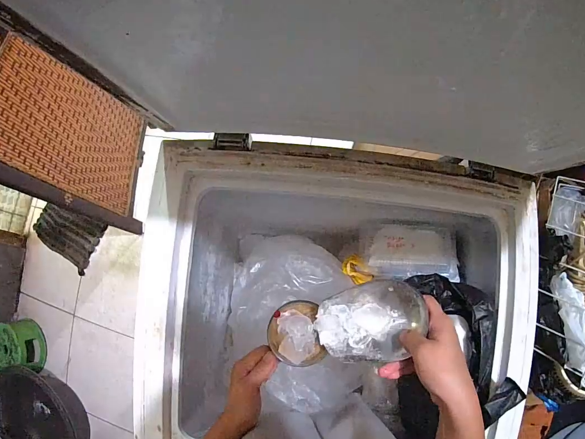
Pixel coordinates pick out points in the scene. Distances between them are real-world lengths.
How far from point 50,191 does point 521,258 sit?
0.998m

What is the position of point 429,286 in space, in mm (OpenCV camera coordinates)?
(182, 85, 422)

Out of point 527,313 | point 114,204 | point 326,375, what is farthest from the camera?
point 114,204

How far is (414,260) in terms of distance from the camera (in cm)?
51.3

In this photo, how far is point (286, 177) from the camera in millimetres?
434

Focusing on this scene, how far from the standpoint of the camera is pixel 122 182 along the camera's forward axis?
1118 millimetres

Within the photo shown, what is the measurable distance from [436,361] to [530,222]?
11.30 inches

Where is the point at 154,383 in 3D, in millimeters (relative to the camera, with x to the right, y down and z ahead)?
(-179, 204, 374)

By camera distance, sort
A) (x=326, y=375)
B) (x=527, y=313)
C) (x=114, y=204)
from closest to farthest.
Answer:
(x=527, y=313) → (x=326, y=375) → (x=114, y=204)

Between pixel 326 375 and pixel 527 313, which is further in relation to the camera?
pixel 326 375

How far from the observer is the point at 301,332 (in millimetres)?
359

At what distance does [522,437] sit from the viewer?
1.863 feet

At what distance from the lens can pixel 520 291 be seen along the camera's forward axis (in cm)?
38.7

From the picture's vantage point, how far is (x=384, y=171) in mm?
431

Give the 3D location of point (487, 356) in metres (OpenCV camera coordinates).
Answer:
(0.264, 0.177, 0.378)

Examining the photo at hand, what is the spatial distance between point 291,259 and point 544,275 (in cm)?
43.3

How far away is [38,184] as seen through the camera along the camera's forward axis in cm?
67.6

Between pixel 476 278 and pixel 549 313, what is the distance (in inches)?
5.91

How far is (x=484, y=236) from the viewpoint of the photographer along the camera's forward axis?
18.58 inches

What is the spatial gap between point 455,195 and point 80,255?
4.585 ft

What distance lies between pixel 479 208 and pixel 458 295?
12.6cm

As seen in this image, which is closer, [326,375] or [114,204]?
[326,375]
